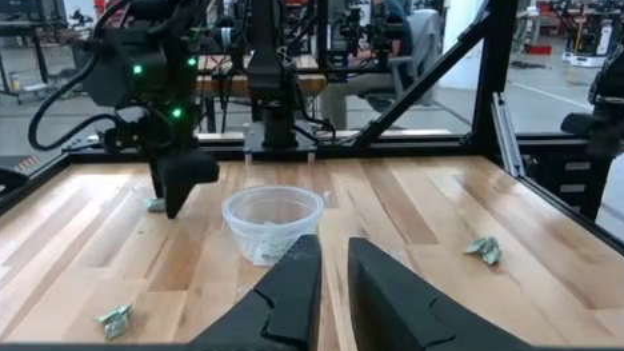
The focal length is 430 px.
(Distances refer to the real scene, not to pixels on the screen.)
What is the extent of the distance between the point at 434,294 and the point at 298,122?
73.1cm

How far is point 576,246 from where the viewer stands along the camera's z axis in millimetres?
484

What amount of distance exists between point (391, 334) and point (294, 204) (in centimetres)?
42.7

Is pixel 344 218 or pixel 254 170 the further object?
pixel 254 170

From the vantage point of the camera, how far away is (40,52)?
13.867ft

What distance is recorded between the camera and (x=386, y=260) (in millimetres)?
91

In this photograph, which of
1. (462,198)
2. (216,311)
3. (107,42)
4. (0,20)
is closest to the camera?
(216,311)

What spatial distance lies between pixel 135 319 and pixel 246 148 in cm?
42.5

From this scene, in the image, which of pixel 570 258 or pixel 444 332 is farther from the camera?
pixel 570 258

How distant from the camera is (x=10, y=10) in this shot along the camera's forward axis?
406.4 cm

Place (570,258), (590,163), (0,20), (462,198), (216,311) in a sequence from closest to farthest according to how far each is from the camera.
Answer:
(216,311) → (570,258) → (462,198) → (590,163) → (0,20)

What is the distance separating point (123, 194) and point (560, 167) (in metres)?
0.726

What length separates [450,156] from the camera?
77.6 cm

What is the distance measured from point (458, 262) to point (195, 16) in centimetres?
38.3

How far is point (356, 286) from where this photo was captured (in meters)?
0.094

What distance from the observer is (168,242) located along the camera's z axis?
1.606 ft

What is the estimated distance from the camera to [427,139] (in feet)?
2.609

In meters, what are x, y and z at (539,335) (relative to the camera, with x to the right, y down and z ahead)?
(0.184, 0.130, 0.350)

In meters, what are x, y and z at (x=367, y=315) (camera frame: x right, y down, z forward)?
(0.011, 0.028, 0.087)

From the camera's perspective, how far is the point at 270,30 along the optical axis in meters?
0.666

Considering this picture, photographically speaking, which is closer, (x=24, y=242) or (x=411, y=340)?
(x=411, y=340)

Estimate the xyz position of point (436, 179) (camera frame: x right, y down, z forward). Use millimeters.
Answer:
(193, 6, 678)
